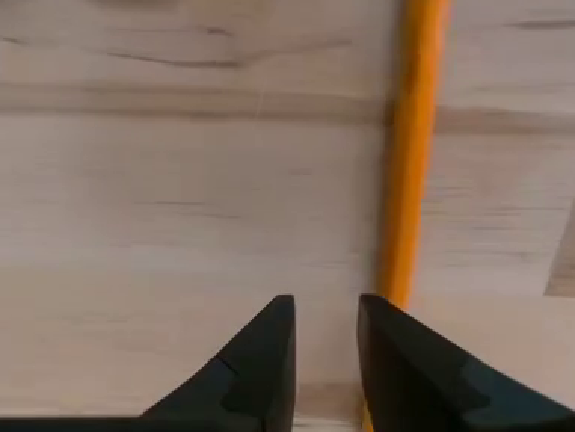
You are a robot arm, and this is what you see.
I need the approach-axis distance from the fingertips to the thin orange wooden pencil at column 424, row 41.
Around 0.5 cm forward.
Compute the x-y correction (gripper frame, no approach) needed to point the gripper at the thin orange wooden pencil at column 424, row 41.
You'd move 1.6 cm to the right and 5.7 cm up.
